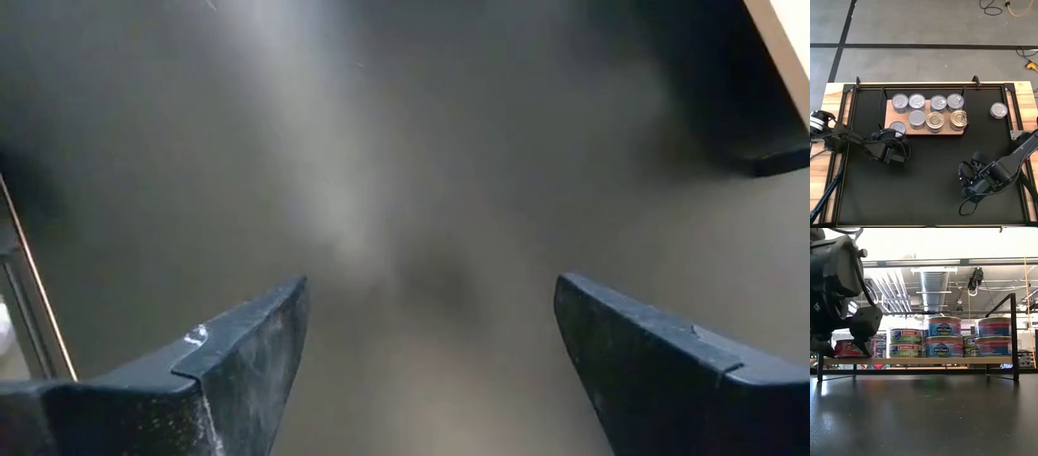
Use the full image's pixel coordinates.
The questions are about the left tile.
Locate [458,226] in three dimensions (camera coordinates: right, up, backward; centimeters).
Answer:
(3.3, 0.1, -24.3)

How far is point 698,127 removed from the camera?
0.817 feet

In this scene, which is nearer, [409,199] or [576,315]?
[576,315]

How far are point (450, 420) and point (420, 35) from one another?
0.227 m

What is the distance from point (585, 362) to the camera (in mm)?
92

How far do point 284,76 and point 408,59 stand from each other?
0.076 m

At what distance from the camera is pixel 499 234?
242mm

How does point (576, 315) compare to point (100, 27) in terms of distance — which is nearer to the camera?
point (576, 315)

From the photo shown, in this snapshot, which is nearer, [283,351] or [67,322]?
[283,351]

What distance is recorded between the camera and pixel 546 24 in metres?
0.252

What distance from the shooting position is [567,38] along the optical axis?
0.826 feet

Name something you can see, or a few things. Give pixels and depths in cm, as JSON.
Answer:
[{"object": "mat", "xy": [417, 190], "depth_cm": 24.4}]

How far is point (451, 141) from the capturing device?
0.246 meters

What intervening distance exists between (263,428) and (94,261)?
0.222 metres

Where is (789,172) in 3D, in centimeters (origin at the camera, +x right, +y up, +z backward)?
(23.5, 3.3, -24.8)

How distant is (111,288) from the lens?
23.7 cm

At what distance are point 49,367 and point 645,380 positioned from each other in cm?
29.5

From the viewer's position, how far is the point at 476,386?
235mm
